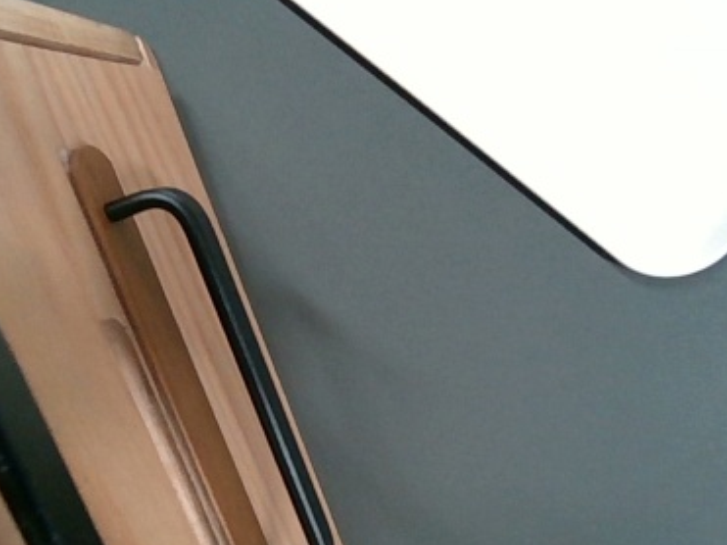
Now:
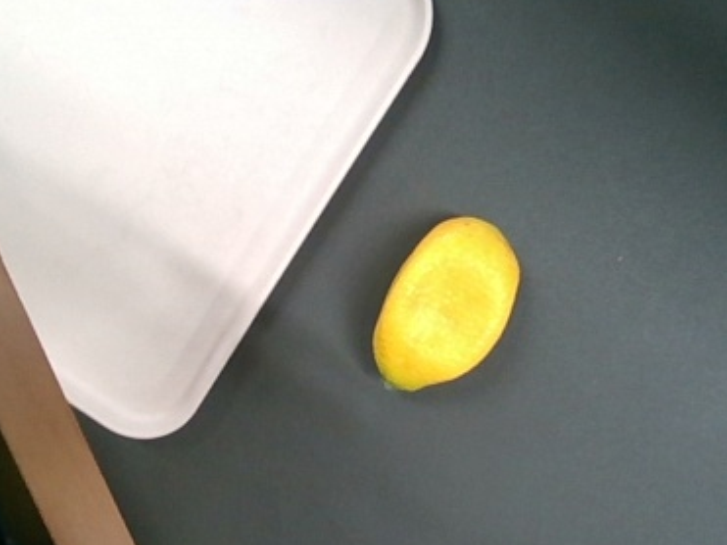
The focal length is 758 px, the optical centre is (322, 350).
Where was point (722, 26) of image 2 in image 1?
out of view
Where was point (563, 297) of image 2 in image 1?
out of view
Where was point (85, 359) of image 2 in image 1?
[600, 186]
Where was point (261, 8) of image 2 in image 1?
out of view
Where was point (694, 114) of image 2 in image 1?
out of view
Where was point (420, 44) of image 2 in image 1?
out of view
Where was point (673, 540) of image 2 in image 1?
out of view
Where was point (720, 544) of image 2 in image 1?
out of view
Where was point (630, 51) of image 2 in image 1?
out of view
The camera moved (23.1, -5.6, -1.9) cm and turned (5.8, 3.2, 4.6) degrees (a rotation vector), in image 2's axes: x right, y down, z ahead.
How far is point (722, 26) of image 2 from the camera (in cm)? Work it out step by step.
Match in image 1: out of view, so can't triangulate
Estimated depth: about 33.7 cm
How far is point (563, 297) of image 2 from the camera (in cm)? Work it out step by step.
Match in image 1: out of view, so can't triangulate
Estimated depth: about 36.7 cm
